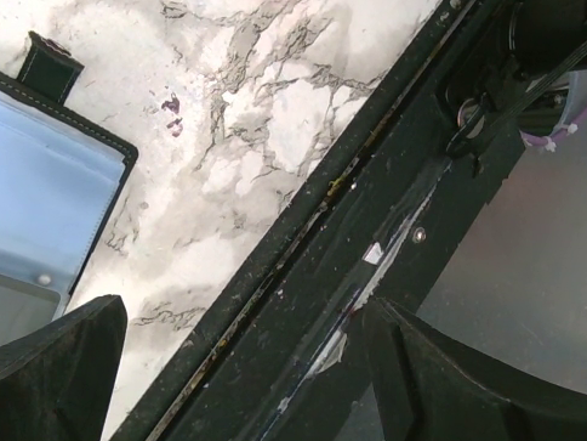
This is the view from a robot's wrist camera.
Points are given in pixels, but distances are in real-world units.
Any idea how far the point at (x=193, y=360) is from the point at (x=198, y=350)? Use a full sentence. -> As the crow flies, the point at (x=193, y=360) to the point at (x=198, y=350) is 0.007 m.
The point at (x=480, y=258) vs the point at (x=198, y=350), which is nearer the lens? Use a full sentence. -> Measured from the camera, the closer of the point at (x=480, y=258) and the point at (x=198, y=350) is the point at (x=198, y=350).
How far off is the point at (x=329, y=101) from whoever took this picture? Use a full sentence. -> The range from the camera to the point at (x=329, y=101) is 0.307 m.
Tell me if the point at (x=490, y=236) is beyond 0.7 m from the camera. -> No.
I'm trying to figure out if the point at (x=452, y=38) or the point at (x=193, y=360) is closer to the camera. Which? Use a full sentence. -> The nearer to the camera, of the point at (x=452, y=38) and the point at (x=193, y=360), is the point at (x=193, y=360).
